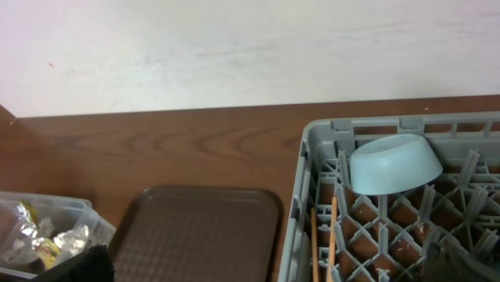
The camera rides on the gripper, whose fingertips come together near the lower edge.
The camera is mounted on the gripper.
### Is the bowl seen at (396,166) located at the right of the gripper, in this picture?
yes

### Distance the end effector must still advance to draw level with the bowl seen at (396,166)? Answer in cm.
approx. 26.6cm

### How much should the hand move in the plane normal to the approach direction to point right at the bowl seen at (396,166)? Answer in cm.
right: 16.0cm and down: 9.5cm

